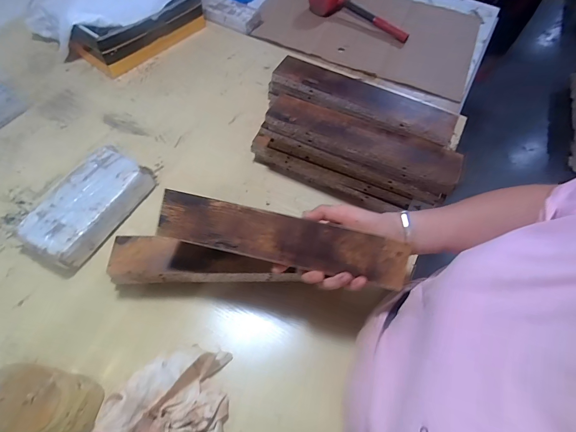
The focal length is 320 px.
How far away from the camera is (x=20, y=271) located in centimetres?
53.3

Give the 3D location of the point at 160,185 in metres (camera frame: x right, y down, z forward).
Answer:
(-0.249, -0.059, 0.629)

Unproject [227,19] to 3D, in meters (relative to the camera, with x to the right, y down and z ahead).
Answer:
(-0.170, -0.556, 0.907)

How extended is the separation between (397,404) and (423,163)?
33.4 centimetres

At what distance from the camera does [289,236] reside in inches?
15.48

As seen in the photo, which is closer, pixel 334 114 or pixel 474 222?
pixel 474 222

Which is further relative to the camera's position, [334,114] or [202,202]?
[334,114]

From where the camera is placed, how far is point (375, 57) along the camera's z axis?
1.007 metres

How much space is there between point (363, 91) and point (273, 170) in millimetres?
228

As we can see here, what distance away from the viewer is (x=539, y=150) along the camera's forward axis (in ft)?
6.609

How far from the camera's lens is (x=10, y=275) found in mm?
531

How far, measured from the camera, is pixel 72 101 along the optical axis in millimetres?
732

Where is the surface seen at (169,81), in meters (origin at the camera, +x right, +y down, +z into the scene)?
(-0.289, -0.330, 0.786)

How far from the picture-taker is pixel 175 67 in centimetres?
81.3

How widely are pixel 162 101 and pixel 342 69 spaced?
18.52 inches

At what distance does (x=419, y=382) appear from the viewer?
0.262 metres

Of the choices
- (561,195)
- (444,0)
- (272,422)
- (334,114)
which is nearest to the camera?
(561,195)

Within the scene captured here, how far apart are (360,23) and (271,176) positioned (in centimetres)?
64.4

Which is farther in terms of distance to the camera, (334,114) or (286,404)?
(334,114)

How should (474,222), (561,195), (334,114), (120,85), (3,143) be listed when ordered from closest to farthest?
(561,195) < (474,222) < (334,114) < (3,143) < (120,85)

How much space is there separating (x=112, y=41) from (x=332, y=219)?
0.684 meters

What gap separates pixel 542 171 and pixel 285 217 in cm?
220.1

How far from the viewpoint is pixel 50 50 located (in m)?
0.829
